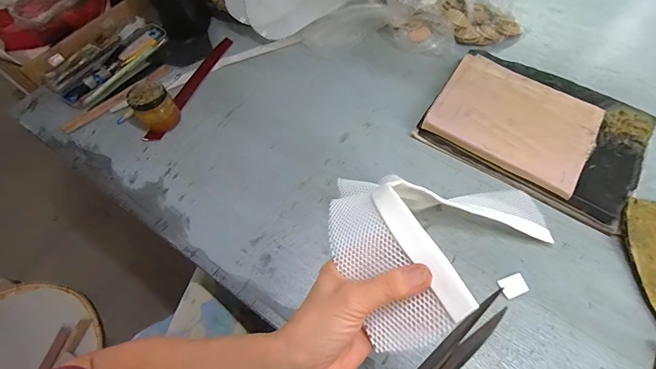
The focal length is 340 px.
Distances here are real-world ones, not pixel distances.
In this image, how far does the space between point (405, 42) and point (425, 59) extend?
0.052 m

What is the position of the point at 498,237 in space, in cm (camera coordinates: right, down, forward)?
(23.8, 7.4, 47.7)

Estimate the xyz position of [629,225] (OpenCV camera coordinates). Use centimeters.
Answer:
(39.2, 5.3, 44.3)

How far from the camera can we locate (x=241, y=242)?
1.582ft

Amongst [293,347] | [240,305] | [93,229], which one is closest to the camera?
[293,347]

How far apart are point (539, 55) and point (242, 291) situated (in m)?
0.658

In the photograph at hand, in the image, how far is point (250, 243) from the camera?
0.482 metres

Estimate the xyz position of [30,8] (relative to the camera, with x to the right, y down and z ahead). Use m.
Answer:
(-0.581, -0.343, 0.666)

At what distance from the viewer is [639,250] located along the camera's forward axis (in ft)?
1.452

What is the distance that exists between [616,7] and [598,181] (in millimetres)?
493

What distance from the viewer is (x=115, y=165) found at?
0.549 m

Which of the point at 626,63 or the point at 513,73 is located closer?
the point at 513,73

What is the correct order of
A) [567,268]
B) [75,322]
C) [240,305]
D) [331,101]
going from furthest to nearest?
[75,322], [331,101], [240,305], [567,268]

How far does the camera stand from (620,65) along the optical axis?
2.017ft

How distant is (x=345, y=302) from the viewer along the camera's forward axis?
0.837 ft

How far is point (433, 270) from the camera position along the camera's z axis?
0.253 m

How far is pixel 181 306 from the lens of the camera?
55.0 centimetres

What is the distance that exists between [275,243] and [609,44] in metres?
0.713

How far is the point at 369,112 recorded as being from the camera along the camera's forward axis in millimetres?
581

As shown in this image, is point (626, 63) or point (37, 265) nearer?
point (626, 63)

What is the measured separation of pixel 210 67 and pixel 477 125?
48.2 centimetres

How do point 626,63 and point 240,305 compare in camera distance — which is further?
point 626,63

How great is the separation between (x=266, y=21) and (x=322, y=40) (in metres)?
0.111
